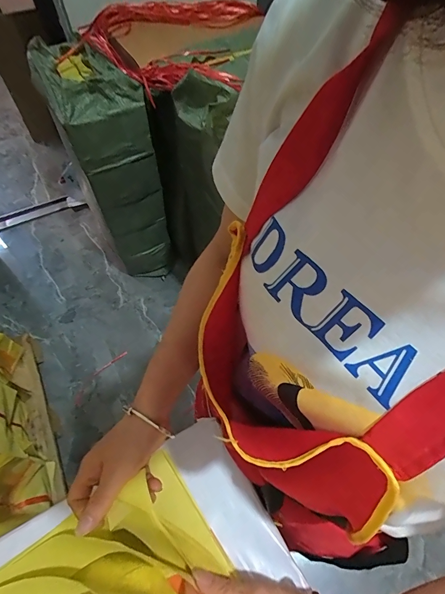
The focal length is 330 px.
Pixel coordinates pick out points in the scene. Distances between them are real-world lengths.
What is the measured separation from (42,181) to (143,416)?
220.9 centimetres

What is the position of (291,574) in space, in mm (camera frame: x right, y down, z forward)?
(67, 268, 317)

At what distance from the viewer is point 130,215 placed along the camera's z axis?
131.7cm

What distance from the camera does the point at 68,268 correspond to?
1.726m

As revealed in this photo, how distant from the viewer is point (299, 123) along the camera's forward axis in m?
0.172

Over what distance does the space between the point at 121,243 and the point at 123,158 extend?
0.422 m

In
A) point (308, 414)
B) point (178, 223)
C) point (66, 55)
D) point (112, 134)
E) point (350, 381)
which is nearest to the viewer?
point (350, 381)

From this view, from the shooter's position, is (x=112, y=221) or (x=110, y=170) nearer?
(x=110, y=170)

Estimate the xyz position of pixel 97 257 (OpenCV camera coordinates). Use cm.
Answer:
(-67.8, -21.3, 178.6)

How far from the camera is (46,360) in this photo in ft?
4.509

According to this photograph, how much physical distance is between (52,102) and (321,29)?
3.803 ft

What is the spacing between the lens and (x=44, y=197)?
81.29 inches

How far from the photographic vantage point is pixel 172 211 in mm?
1405

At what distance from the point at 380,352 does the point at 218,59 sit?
1262mm

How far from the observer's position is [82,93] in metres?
0.942

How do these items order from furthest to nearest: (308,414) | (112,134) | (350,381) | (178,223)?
1. (178,223)
2. (112,134)
3. (308,414)
4. (350,381)

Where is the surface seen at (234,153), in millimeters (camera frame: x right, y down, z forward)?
(10, -118, 272)

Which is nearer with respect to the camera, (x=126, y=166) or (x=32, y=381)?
(x=126, y=166)

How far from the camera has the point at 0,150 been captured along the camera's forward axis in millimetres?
2308

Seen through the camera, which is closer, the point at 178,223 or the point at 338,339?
the point at 338,339

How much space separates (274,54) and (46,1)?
5.880 feet

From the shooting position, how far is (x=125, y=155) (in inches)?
43.24

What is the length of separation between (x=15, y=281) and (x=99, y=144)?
98.7 cm
